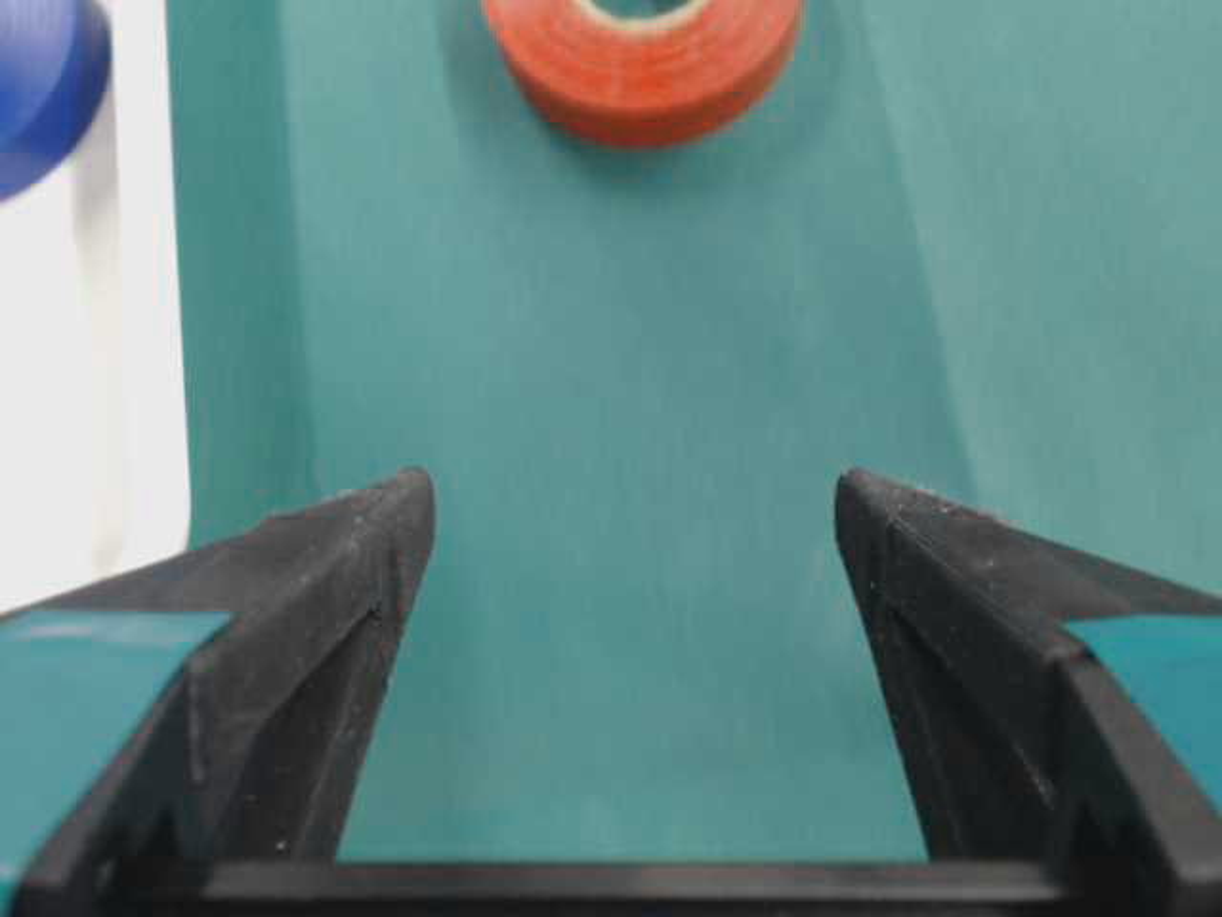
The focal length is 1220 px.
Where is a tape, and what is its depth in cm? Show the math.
Pixel: (646, 67)
Edge pixels: (512, 74), (779, 74)
Size in pixels = 779 - 512 = 267 px
Actual size ≈ 6.0 cm
Distance = focal length × actual size / size in pixels = 1220 × 6.0 / 267 = 27.4 cm
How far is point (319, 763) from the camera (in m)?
0.130
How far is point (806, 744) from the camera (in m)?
0.250
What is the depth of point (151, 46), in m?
0.254
